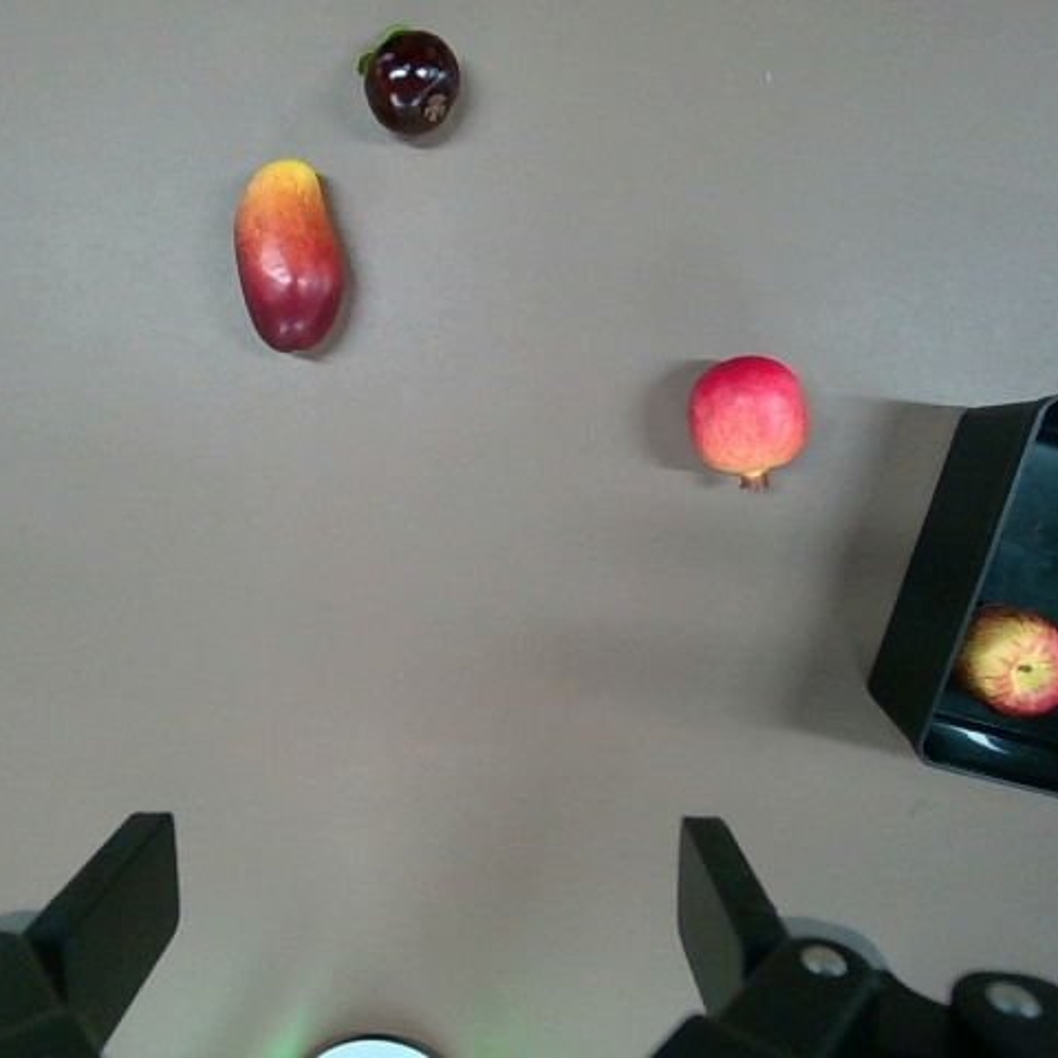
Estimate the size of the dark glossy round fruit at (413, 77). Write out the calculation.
Actual span: about 6.0 cm
Endpoints: (376, 115), (446, 45)
Apparent span = sqrt((446 - 376)^2 + (115 - 45)^2) = 99 px
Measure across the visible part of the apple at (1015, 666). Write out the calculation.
Actual span: about 6.9 cm
Endpoints: (1001, 712), (1033, 614)
Apparent span = sqrt((1033 - 1001)^2 + (712 - 614)^2) = 103 px
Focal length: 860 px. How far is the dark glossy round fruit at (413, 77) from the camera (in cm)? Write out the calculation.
Distance from the camera = focal length * actual span / apparent span = 860 * 6.0 / 99 = 52.1 cm
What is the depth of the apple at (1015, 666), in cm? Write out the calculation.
Distance from the camera = focal length * actual span / apparent span = 860 * 6.9 / 103 = 57.6 cm
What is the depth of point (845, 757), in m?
0.648
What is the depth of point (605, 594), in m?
0.630
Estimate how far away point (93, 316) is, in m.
0.605
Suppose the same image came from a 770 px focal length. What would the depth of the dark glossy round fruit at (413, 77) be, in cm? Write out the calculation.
Distance from the camera = focal length * actual span / apparent span = 770 * 6.0 / 99 = 46.7 cm
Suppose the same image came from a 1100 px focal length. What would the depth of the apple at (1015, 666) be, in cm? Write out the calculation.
Distance from the camera = focal length * actual span / apparent span = 1100 * 6.9 / 103 = 73.7 cm
